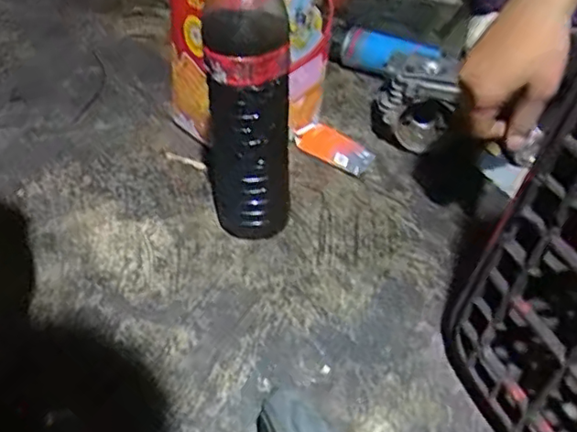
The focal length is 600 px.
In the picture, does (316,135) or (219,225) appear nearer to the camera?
(219,225)

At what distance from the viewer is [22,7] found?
1.189 meters

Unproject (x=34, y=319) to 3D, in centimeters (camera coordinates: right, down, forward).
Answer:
(-23.9, 9.8, 56.1)

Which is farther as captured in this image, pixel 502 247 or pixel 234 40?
pixel 234 40

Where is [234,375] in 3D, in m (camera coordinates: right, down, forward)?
(-0.048, 0.145, 0.540)

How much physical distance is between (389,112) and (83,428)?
22.07 inches

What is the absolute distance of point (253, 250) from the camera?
2.165ft

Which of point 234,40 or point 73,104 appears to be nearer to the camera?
point 234,40

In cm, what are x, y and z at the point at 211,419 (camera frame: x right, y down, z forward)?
(-6.6, 17.4, 50.8)

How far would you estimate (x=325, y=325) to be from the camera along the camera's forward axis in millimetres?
585

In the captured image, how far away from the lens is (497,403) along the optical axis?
0.496 meters

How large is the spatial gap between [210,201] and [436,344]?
1.031 feet

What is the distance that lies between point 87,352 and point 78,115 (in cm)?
42.7

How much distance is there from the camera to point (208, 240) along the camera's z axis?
0.675 m

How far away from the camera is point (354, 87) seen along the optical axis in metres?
0.989

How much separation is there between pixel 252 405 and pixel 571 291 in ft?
0.913

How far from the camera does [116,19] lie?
1119 mm

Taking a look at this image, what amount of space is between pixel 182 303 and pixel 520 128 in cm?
38.3

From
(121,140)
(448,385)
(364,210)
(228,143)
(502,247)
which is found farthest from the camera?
(121,140)

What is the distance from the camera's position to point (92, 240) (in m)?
0.659

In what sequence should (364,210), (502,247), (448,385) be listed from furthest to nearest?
(364,210), (448,385), (502,247)

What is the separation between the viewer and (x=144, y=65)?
39.37 inches

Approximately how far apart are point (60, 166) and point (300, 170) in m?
0.308
